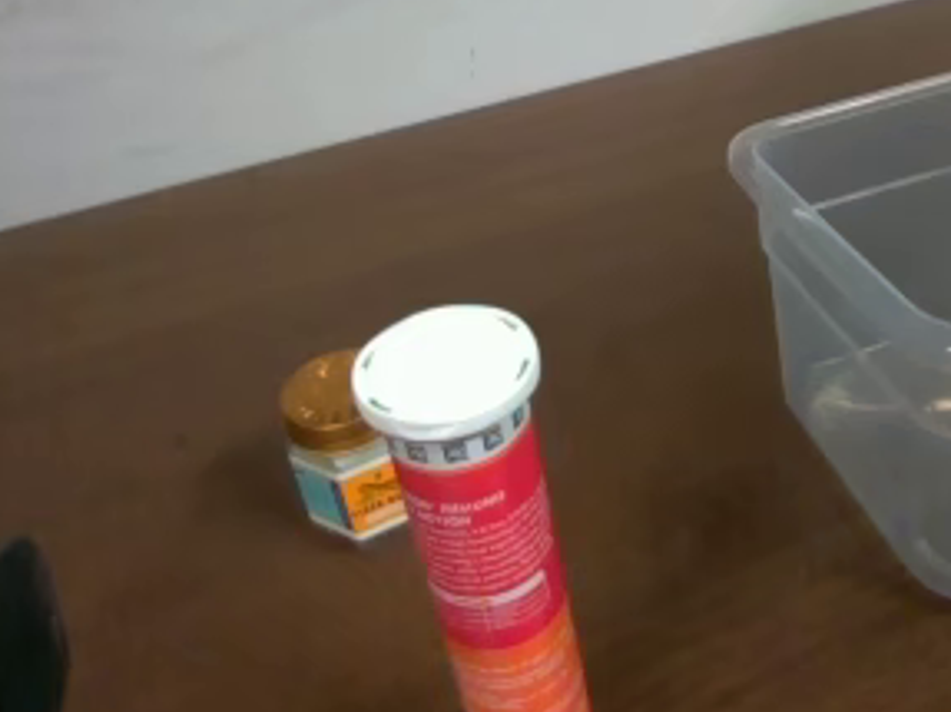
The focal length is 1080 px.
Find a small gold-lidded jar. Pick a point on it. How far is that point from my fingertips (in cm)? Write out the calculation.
Where the fingertips would meet: pixel (578, 588), depth ≈ 9.5 cm
Small gold-lidded jar: pixel (339, 452), depth ≈ 33.1 cm
Forward = object depth − fingertip depth = 33.1 − 9.5 = 23.6 cm
Right of the fingertips ≈ -7.6 cm
Down from the fingertips ≈ 4.2 cm
Distance = √(forward² + right² + down²) = √(23.6² + (-7.6)² + 4.2²) = 25.1 cm
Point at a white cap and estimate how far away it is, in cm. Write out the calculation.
Pixel: (448, 365)
Edges: (360, 401), (536, 342)
Apparent span = √((536 − 360)² + (401 − 342)²) = 186 px
Physical span ≈ 3.1 cm
Distance = focal length × physical span / apparent span = 1080 × 3.1 / 186 = 18.0 cm
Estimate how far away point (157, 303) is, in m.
0.502
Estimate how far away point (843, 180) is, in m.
0.340
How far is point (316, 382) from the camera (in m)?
0.343
